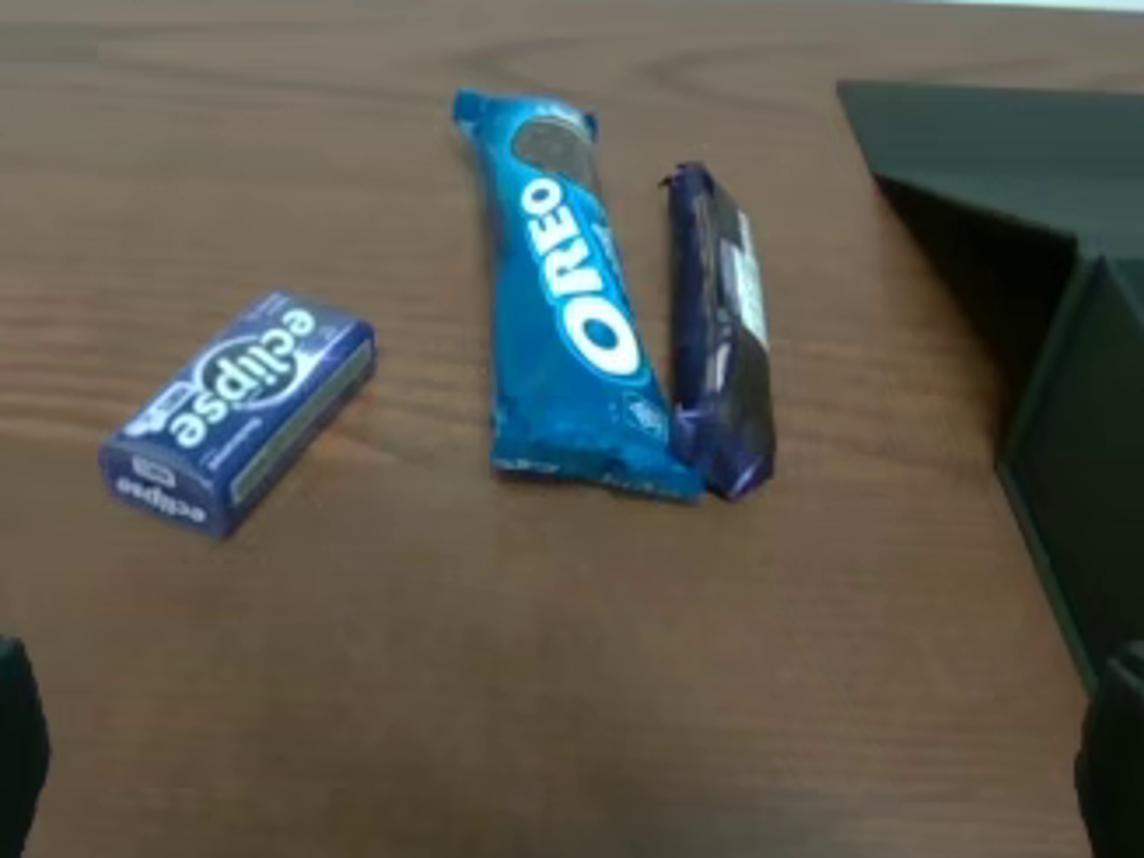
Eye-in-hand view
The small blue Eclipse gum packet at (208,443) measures 4.0 centimetres across.
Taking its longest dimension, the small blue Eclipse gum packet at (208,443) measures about 7.9 centimetres.
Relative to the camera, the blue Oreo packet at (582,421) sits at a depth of 30.0 centimetres.
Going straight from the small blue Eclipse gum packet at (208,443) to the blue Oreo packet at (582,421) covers 9.8 centimetres.
